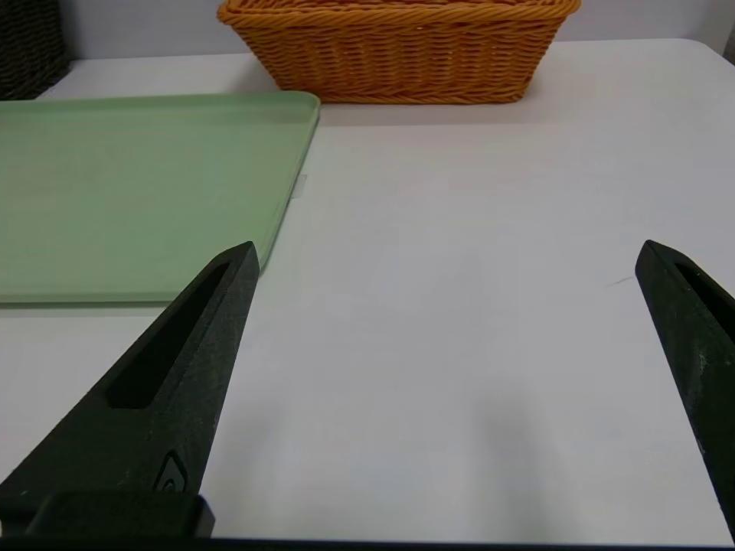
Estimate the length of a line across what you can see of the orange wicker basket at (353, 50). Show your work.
Actual size ~ 24.0 cm
Edges: (253, 51), (544, 51)
Size in the image = 544 - 253 = 291 px
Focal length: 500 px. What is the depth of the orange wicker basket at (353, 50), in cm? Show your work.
Distance = focal length * actual size / size in the image = 500 * 24.0 / 291 = 41.2 cm
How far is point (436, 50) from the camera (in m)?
0.398
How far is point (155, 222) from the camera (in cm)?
32.2
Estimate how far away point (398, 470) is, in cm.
19.2
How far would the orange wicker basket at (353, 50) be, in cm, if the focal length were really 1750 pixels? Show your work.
Distance = focal length * actual size / size in the image = 1750 * 24.0 / 291 = 144.3 cm
